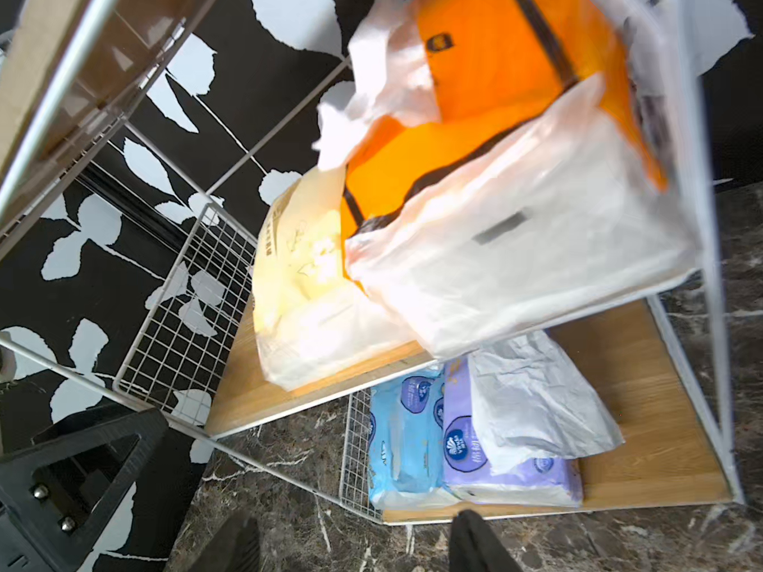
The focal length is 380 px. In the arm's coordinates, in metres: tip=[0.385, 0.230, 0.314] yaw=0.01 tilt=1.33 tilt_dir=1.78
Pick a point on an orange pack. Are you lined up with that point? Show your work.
Orange pack: pixel (516, 36)
Where the gripper would land if lowered vertically: below the picture
Offset right in the picture ≈ 0.089 m
Offset up in the picture ≈ 0.108 m
Picture right, in the arm's axes = (cos(yaw), sin(yaw)) = (cos(0.01), sin(0.01)) = (1.000, 0.010)
Picture up, in the arm's axes = (-sin(yaw), cos(yaw)) = (-0.010, 1.000)
Move = offset right × picture right + offset up × picture up = 0.089 × (1.000, 0.010) + 0.108 × (-0.010, 1.000) = (0.088, 0.109) m
Target = tip + move = (0.385, 0.230) + (0.088, 0.109) = (0.473, 0.339) m
Length of the move = √(0.088² + 0.109²) = 0.140 m
Lined up (within 0.02 m)? 0.140 ≥ 0.02, so no
